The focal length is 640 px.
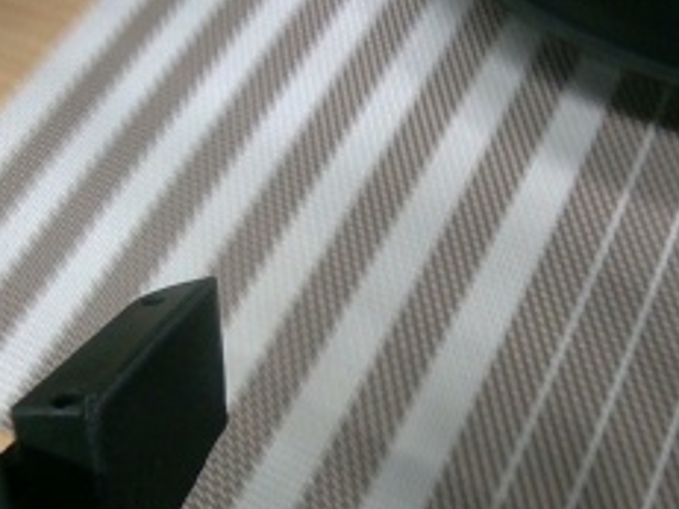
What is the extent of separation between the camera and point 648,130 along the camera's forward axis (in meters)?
0.149

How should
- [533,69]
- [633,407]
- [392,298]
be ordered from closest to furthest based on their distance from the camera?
1. [633,407]
2. [392,298]
3. [533,69]

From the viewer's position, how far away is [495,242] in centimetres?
14.3

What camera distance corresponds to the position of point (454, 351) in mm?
133

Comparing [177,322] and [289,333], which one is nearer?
[177,322]

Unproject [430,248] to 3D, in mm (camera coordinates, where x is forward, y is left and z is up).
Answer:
(145, -21, 1)

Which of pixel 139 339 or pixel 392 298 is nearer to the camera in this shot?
pixel 139 339

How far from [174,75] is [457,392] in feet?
0.383

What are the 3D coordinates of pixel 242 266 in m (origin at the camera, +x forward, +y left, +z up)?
(0.151, 0.022, -0.003)

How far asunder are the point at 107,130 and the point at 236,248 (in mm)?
54

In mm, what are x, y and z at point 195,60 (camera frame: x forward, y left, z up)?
(184, 39, 53)

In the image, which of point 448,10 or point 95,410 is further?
point 448,10

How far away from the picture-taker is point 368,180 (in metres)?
0.156

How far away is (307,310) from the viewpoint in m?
0.143

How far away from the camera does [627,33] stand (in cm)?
13.8

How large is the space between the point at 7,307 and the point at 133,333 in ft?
0.312

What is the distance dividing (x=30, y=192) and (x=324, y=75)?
0.081 metres

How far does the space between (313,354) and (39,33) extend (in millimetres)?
134

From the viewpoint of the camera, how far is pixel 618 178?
145mm

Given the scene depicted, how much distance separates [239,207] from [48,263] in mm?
48

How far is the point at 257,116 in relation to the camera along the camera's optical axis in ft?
0.562

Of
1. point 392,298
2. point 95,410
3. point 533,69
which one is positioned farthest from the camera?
point 533,69

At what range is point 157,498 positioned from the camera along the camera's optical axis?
0.075 meters
